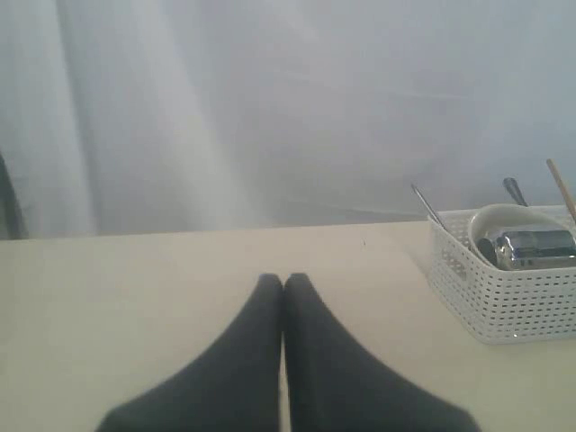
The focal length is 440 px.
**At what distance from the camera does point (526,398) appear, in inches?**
Somewhere near 15.5 in.

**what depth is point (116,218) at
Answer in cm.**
80.4 cm or so.

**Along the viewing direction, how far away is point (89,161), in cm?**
Depth: 74.9 cm.

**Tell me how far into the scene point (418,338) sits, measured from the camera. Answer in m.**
0.468 m or so.

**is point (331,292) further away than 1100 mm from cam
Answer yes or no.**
no

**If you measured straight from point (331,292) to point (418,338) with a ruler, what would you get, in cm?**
Close to 12.1 cm.

